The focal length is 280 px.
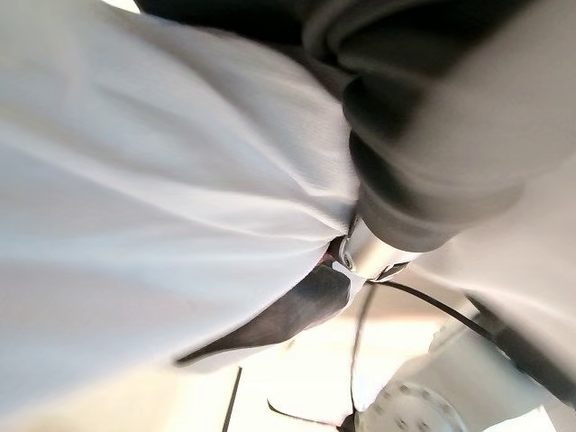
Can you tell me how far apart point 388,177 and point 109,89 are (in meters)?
0.10

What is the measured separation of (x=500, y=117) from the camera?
0.213ft

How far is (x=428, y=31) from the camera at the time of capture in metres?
0.06

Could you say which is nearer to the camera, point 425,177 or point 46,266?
point 425,177

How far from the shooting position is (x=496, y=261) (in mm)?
142

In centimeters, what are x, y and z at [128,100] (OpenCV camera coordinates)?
(-5.7, -4.1, 10.5)

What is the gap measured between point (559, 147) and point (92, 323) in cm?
17.4

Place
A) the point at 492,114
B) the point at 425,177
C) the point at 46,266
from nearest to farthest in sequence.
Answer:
1. the point at 492,114
2. the point at 425,177
3. the point at 46,266

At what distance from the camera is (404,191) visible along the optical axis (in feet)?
0.31

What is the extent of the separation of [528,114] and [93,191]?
139 mm

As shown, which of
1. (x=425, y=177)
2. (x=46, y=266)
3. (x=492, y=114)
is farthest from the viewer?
(x=46, y=266)

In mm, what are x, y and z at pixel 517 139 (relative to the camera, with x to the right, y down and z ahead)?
(57, -19, 70)

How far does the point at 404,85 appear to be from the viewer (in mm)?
67

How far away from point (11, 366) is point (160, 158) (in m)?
0.11

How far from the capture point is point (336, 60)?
7.6 centimetres

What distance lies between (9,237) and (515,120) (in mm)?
164

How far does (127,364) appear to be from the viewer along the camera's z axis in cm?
12.5

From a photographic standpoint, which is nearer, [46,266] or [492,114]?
[492,114]

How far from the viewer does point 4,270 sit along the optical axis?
10.8 centimetres

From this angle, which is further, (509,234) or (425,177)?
(509,234)

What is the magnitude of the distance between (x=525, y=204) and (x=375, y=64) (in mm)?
97

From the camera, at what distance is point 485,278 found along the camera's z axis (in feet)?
0.48

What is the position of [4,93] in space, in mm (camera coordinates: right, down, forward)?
(-96, -41, 99)
